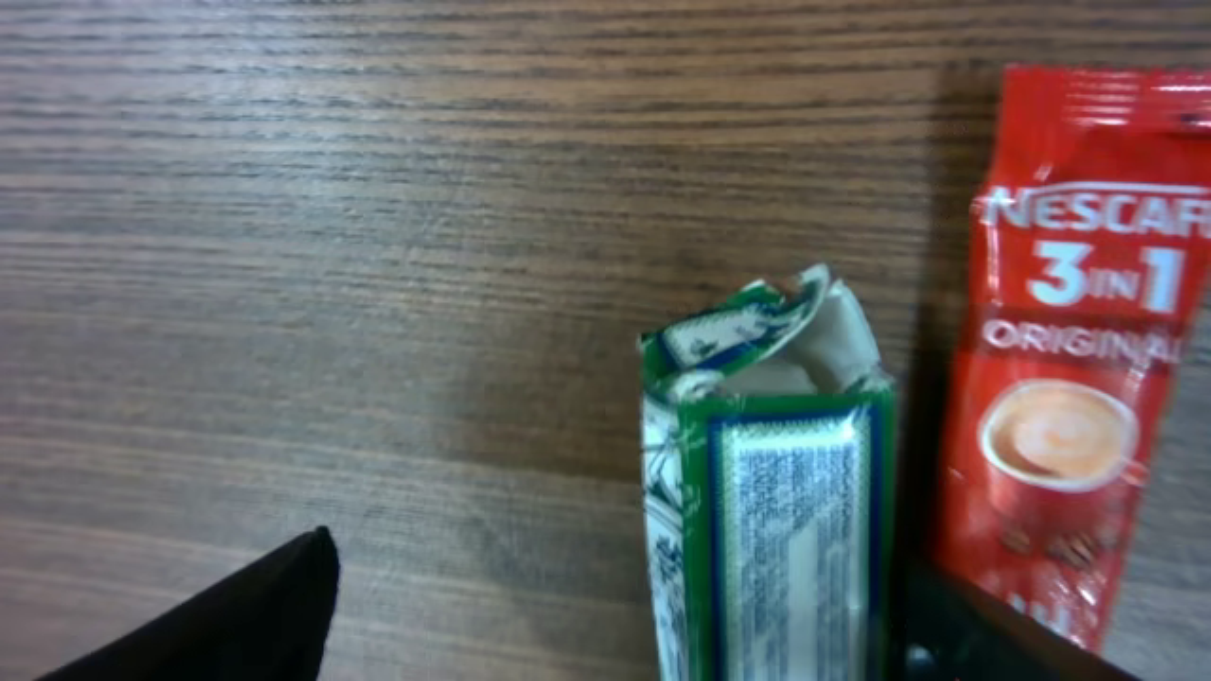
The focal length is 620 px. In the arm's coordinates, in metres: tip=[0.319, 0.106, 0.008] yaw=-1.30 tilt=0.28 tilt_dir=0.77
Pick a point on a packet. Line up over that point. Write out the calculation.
Packet: pixel (1090, 209)
Where the gripper would land: (613, 507)
Gap right in the picture ~ 0.066 m
Gap up in the picture ~ 0.054 m
Picture right, in the arm's axes = (cos(yaw), sin(yaw)) = (cos(-1.30), sin(-1.30)) = (0.267, -0.964)
Picture up, in the arm's axes = (-sin(yaw), cos(yaw)) = (0.964, 0.267)
Move = gap right * picture right + gap up * picture up = 0.066 * (0.267, -0.964) + 0.054 * (0.964, 0.267) = (0.070, -0.049) m
New position = tip + move = (0.319, 0.106) + (0.070, -0.049) = (0.389, 0.057) m
Distance to move = sqrt(0.070**2 + (-0.049)**2) = 0.085 m
Lined up before moving (within 0.02 m)? 0.085 >= 0.02, so no
